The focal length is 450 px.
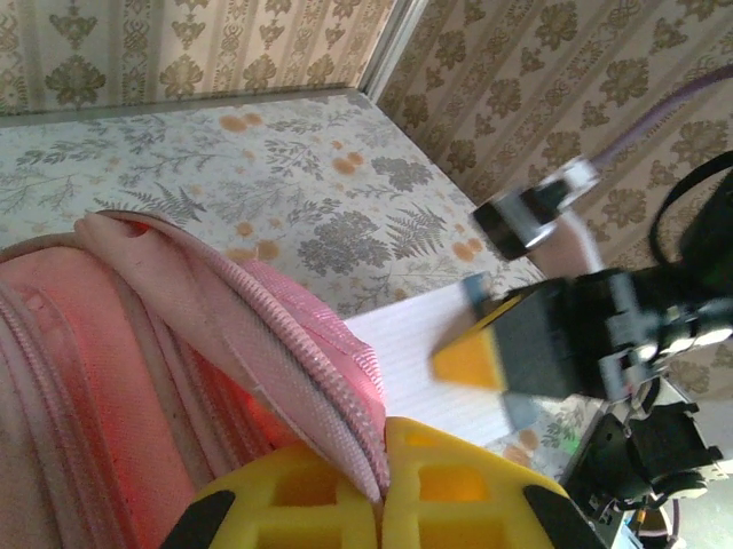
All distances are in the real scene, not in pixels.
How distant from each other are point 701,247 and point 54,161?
604 millimetres

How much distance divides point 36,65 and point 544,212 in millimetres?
587

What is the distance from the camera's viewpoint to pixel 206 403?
9.8 centimetres

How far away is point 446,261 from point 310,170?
0.251 metres

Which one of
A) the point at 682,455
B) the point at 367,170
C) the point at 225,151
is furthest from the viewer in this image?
the point at 367,170

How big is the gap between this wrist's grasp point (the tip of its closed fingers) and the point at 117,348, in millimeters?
64

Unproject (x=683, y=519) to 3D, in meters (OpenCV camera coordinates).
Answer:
(0.412, 0.323, 0.582)

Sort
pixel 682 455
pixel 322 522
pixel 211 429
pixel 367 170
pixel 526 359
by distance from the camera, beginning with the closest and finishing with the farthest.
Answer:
pixel 322 522 < pixel 211 429 < pixel 526 359 < pixel 682 455 < pixel 367 170

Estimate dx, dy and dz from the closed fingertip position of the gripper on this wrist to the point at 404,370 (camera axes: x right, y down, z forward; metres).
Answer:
(0.016, 0.016, 0.142)

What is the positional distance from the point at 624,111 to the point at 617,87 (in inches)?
1.48

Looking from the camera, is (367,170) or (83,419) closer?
(83,419)

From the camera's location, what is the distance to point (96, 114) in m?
0.574

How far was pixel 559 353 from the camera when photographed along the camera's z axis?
23.4 cm

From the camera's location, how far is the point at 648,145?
674mm

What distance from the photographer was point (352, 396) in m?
0.070

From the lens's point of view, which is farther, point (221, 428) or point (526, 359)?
point (526, 359)

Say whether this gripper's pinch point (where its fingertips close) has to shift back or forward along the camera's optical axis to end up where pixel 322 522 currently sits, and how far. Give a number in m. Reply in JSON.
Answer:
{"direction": "back", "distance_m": 0.035}

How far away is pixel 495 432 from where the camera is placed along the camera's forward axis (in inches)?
9.60

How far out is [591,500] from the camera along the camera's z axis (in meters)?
0.521

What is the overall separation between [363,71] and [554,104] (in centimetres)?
40.0

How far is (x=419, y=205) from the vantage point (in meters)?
0.755

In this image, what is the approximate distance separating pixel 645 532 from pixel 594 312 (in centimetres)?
48.3

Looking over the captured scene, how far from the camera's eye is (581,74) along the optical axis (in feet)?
2.298

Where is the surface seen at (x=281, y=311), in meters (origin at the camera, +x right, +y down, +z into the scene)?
(-0.015, 0.006, 0.076)

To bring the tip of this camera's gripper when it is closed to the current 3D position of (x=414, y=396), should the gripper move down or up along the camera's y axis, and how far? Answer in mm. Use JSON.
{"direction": "down", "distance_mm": 29}

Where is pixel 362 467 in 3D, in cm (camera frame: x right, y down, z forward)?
(-0.1, 2.9, 6.8)

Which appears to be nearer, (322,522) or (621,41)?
(322,522)
